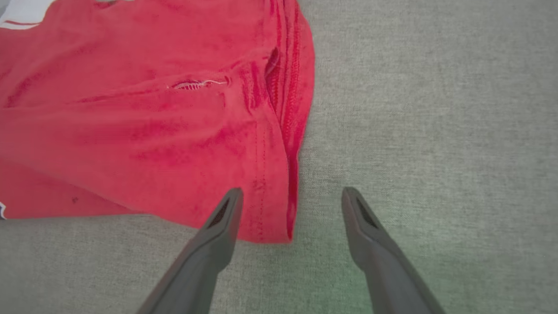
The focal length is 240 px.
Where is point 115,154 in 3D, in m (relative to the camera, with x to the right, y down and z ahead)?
(-0.109, -0.001, 0.165)

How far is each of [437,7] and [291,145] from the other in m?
0.158

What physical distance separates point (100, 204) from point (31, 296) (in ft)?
0.294

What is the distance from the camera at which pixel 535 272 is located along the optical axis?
0.371ft

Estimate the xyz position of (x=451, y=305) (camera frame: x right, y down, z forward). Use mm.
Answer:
(85, 74, 117)

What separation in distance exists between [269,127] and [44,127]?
0.566 ft

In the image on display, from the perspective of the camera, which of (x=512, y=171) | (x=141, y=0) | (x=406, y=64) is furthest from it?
(x=141, y=0)

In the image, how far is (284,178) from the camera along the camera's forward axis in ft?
0.442

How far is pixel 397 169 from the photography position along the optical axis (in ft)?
0.461

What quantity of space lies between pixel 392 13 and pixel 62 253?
0.300 m

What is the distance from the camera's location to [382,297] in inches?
2.60

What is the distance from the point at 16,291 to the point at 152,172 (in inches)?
5.75

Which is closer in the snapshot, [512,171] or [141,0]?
[512,171]

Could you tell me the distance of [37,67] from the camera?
21.0 cm

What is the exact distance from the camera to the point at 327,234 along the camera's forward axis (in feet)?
0.451

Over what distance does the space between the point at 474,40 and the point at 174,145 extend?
216 mm

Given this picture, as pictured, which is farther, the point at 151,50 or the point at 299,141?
the point at 151,50

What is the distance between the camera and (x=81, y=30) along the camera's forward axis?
0.722ft

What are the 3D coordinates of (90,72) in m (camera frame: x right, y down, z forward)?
(-0.158, -0.071, 0.203)

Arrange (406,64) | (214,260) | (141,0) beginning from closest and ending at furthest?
(214,260)
(406,64)
(141,0)

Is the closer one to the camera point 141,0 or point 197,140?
point 197,140

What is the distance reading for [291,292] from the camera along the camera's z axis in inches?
5.25

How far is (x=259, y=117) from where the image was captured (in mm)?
149
